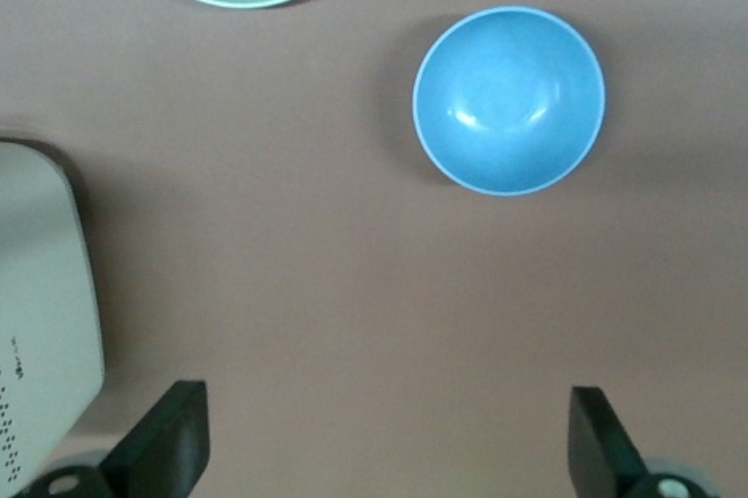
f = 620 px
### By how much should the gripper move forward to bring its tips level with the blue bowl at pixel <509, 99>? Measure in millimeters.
321 mm from the fingertips.

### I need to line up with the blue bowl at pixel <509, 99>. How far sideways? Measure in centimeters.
About 7.3 cm to the right.

